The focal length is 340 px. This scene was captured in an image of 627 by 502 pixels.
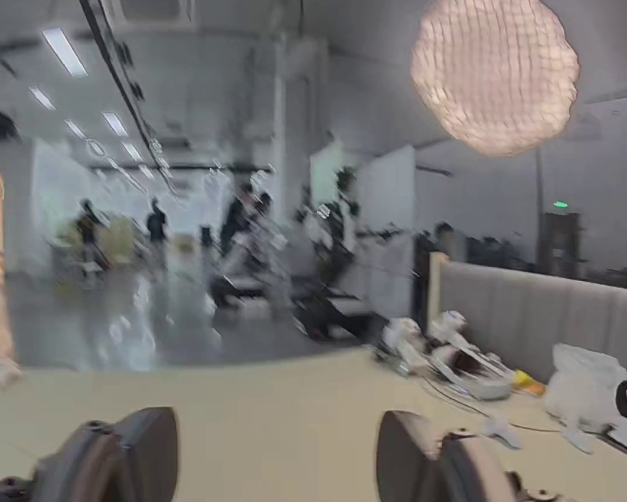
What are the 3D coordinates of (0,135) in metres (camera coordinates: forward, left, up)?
(4.557, 6.286, 2.546)

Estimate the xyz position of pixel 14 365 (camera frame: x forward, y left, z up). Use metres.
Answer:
(0.791, 1.024, -0.384)

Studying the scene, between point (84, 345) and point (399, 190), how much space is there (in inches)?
130.48

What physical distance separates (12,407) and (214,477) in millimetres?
639

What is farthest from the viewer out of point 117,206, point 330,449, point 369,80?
point 369,80

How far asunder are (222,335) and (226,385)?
7.329ft

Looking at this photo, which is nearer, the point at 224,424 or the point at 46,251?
the point at 224,424

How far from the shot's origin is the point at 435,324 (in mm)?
1283

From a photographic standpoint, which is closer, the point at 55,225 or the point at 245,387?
the point at 245,387

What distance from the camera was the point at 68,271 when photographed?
5277 mm

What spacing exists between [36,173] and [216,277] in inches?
195.39

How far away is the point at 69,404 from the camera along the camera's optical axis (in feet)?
2.259

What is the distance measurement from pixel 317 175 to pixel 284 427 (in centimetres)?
435.2

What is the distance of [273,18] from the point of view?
433.1cm

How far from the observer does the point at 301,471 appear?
571mm

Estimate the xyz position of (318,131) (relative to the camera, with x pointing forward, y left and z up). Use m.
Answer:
(6.555, -0.130, 2.429)

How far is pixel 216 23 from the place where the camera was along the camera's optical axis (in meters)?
5.448

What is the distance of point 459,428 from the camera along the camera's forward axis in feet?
2.371

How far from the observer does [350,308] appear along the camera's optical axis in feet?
9.725

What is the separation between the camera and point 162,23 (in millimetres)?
2832

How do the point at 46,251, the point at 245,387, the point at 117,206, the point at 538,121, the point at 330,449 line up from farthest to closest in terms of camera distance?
the point at 117,206 → the point at 46,251 → the point at 538,121 → the point at 245,387 → the point at 330,449

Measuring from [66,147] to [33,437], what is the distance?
296.85 inches

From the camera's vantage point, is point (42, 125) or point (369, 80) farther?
point (369, 80)
